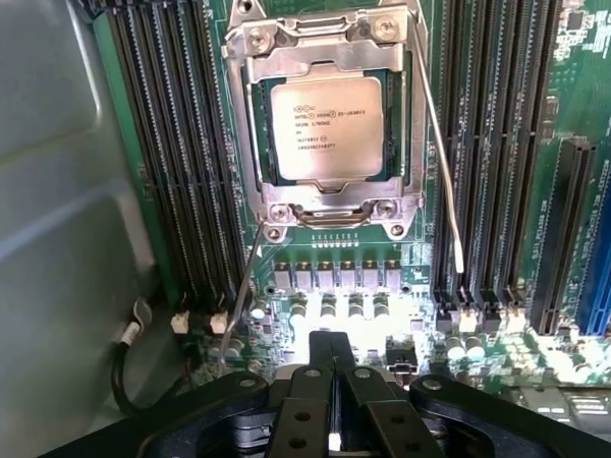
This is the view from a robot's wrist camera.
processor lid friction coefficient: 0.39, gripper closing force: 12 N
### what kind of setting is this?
Inside an open computer chassis

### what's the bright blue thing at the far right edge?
It's a blue slot connector on the board.

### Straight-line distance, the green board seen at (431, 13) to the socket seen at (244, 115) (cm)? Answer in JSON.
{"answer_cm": 7.9}

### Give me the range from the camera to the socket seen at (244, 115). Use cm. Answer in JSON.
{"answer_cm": 16.6}

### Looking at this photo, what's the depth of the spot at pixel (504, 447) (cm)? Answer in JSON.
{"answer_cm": 8.4}

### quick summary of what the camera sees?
A black gripper reaches in at the bottom of a green motherboard, with a processor in an open metal frame between banks of black memory slots.

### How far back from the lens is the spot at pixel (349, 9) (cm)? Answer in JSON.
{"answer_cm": 14.4}

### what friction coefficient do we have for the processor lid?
0.39

